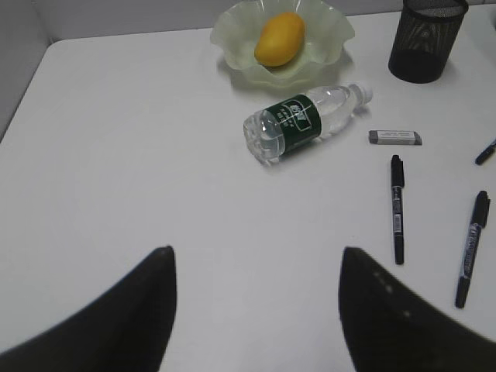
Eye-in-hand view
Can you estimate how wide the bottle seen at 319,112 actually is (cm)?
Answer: 5.5 cm.
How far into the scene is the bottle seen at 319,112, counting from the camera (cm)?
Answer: 45.0 cm.
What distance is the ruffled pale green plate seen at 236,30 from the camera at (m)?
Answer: 0.613 m.
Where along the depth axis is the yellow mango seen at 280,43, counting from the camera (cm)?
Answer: 55.6 cm.
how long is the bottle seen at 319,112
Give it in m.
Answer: 0.183 m.
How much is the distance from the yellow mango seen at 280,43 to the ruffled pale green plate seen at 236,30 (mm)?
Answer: 95 mm.
